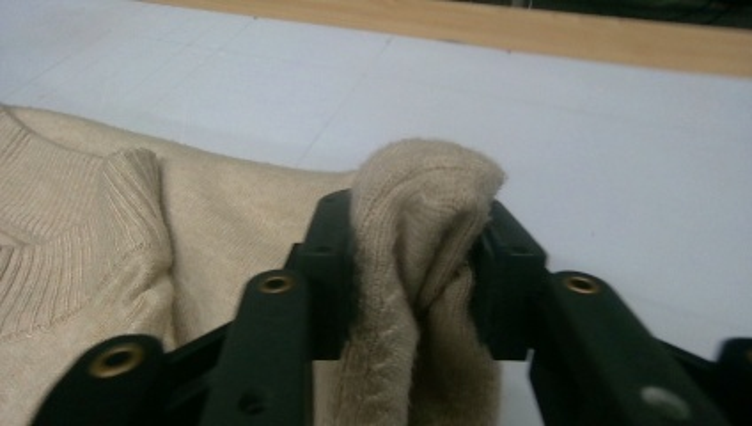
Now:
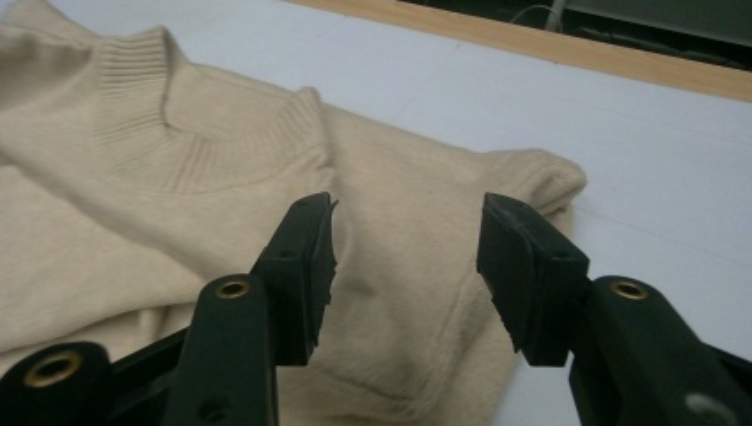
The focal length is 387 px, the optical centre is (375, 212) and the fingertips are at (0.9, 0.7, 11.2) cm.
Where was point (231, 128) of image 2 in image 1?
[52, 219]
